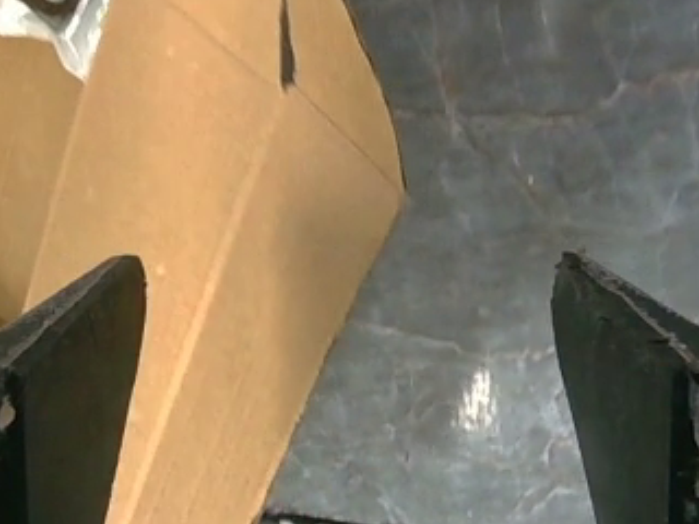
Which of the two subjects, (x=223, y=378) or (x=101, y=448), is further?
(x=223, y=378)

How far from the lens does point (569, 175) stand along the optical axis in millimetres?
242

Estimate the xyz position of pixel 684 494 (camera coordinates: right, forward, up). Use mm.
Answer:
(37, 96, -25)

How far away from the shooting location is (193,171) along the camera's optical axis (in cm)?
20.8

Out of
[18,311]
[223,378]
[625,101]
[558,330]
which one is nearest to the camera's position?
[558,330]

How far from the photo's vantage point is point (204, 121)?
0.661 ft

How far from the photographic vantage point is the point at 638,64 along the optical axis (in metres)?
0.23

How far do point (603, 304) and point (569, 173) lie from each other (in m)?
0.12

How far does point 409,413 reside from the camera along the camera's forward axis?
0.937 feet

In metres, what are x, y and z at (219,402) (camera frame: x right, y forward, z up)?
(-0.031, 0.208, -0.033)

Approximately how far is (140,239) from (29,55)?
12.6cm

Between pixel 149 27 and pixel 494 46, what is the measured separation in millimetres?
97

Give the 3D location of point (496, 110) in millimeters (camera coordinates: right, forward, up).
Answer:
(43, 246, 44)

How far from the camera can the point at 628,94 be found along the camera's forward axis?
0.752 ft

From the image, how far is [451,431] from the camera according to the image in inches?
11.05

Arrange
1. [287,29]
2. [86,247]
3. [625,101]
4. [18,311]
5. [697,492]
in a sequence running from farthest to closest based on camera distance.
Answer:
[18,311]
[86,247]
[625,101]
[287,29]
[697,492]

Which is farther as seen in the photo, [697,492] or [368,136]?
[368,136]

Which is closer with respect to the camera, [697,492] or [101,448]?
[697,492]

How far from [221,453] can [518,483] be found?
0.11 metres

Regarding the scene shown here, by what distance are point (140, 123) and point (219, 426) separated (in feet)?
0.27

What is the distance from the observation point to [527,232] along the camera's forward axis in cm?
25.2

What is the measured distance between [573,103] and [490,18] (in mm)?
34

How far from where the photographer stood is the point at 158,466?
0.709 ft
